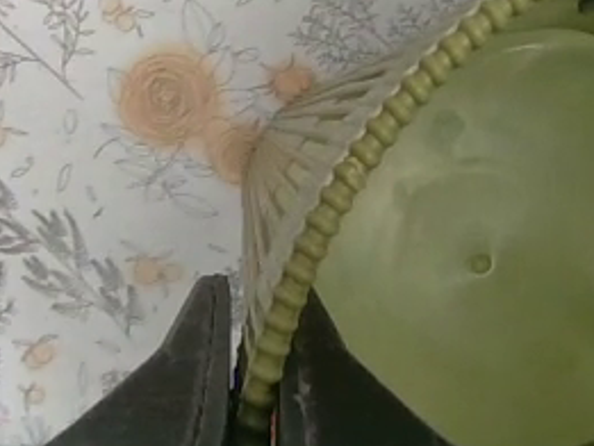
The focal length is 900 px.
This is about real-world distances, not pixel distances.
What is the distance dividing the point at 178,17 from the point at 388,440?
0.33m

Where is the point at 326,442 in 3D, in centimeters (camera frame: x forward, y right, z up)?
(8.2, 0.3, -2.0)

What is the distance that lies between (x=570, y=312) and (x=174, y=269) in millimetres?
185

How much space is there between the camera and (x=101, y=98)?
0.39 metres

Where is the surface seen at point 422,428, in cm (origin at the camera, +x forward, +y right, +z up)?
(8.5, 1.2, -1.9)

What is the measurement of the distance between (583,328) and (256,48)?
18.8cm

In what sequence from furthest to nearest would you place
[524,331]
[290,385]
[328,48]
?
1. [328,48]
2. [524,331]
3. [290,385]

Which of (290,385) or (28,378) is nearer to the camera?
(290,385)

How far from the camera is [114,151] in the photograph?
0.39 m

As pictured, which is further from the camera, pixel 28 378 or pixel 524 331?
pixel 28 378

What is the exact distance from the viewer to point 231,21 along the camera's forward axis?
0.39 metres

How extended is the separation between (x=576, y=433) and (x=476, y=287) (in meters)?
0.05

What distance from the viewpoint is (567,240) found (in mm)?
286

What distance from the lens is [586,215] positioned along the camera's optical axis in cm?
28.6

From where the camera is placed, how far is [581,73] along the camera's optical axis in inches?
11.06

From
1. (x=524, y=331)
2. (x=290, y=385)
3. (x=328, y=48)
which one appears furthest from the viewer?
(x=328, y=48)

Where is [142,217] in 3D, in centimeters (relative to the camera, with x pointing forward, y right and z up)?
(39.8, -6.9, 0.3)

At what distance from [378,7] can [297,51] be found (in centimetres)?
4.1

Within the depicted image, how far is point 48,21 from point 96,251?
0.10 metres

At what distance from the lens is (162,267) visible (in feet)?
1.32

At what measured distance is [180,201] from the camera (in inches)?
15.71

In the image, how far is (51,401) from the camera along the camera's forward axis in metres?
0.41
